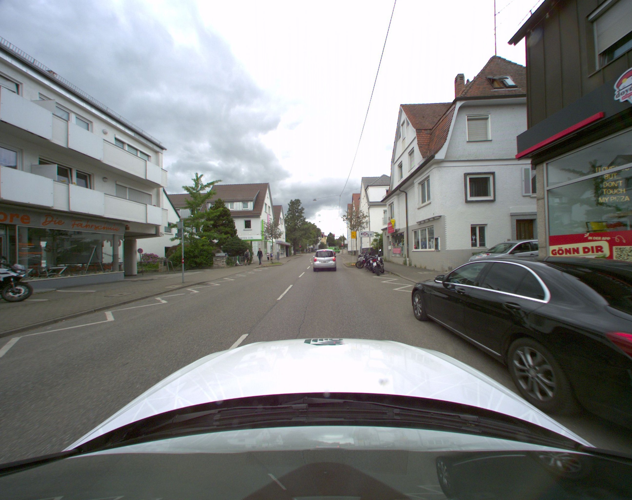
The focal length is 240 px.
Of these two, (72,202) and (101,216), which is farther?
(101,216)

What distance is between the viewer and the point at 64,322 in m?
5.73

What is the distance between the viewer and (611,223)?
262 inches

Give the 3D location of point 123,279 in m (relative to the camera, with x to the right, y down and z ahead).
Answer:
(-11.50, 1.76, 13.83)

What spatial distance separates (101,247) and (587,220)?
2183 cm

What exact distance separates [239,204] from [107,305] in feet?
97.1

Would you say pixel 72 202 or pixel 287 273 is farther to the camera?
pixel 287 273

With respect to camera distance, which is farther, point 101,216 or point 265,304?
point 101,216

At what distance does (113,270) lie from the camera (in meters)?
13.8

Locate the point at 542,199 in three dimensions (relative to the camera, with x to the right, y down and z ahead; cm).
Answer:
(650, -143, 691)

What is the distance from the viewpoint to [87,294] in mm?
8814

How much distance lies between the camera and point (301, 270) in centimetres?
1788

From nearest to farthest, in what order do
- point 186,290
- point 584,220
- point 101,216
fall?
point 584,220 → point 186,290 → point 101,216

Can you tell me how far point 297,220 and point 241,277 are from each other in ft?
198

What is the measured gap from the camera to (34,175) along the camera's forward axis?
9004 millimetres

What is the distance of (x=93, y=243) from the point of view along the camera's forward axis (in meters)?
14.0

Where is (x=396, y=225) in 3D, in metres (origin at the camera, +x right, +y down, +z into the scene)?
(6.56, -1.98, 20.35)

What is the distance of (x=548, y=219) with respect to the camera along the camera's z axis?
22.6 feet

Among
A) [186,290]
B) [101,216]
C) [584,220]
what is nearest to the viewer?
[584,220]

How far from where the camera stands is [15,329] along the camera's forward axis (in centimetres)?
525

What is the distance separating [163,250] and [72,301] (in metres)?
23.4

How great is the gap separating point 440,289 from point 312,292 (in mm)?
4875

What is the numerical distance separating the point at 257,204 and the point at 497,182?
30327 millimetres
